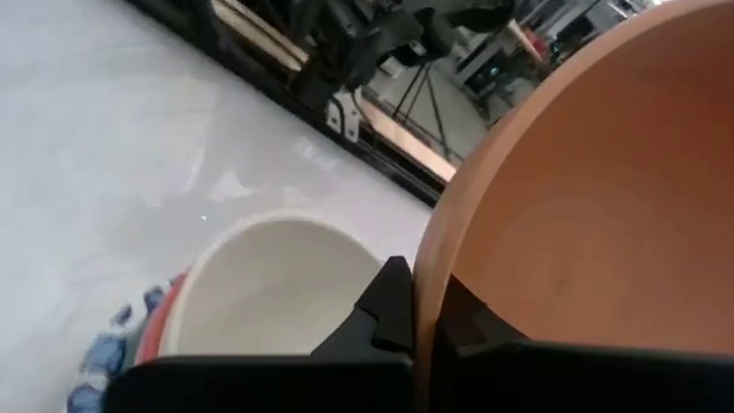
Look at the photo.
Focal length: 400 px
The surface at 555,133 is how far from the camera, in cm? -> 11.1
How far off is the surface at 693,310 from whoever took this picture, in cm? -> 14.0
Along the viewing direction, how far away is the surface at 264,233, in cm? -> 21.4
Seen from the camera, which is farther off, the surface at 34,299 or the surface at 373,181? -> surface at 373,181
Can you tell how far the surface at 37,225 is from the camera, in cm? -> 28.5
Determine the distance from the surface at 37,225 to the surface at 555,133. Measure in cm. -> 34.8
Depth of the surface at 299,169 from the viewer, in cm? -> 49.4
